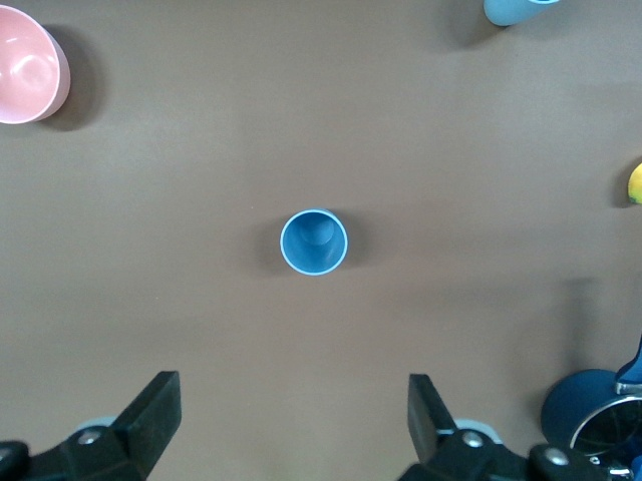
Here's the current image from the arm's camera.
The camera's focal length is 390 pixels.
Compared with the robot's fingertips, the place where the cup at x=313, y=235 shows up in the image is higher.
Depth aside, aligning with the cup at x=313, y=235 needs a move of 0.0 inches right and 0.9 inches up.
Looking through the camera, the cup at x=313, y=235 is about 21.9 inches away.
